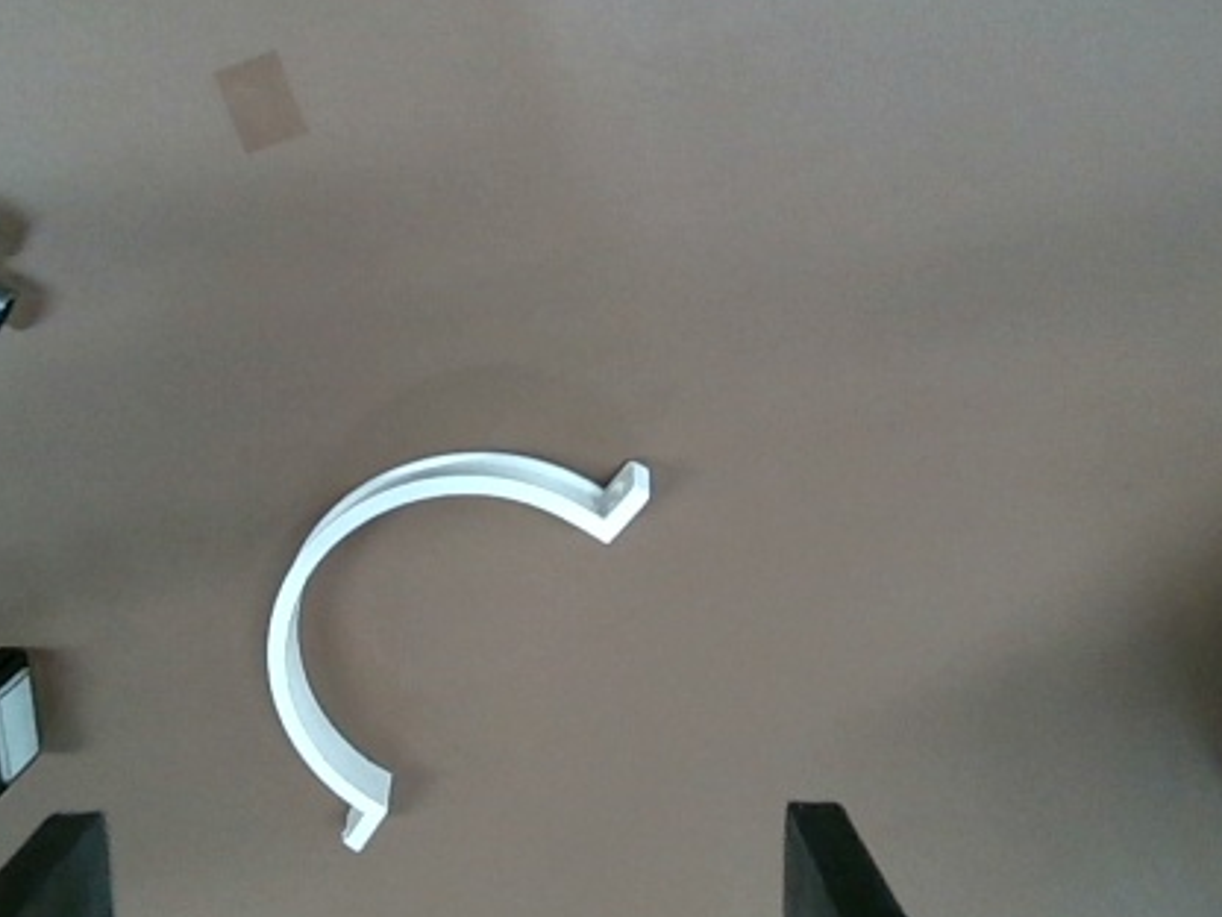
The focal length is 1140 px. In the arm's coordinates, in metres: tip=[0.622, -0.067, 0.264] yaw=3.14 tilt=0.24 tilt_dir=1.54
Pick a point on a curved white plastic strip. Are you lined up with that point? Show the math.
Curved white plastic strip: pixel (539, 486)
Where the gripper would land: (500, 333)
Offset right in the image ≈ 0.012 m
Offset up in the image ≈ -0.054 m
Image right, in the arm's axes = (cos(yaw), sin(yaw)) = (cos(3.14), sin(3.14)) = (-1.000, 0.002)
Image up, in the arm's axes = (-sin(yaw), cos(yaw)) = (-0.002, -1.000)
Move = offset right * image right + offset up * image up = 0.012 * (-1.000, 0.002) + (-0.054) * (-0.002, -1.000) = (-0.012, 0.054) m
New position = tip + move = (0.622, -0.067) + (-0.012, 0.054) = (0.610, -0.013) m
Distance to move = sqrt((-0.012)^2 + 0.054^2) = 0.055 m
Lined up (within 0.02 m)? 0.055 >= 0.02, so no
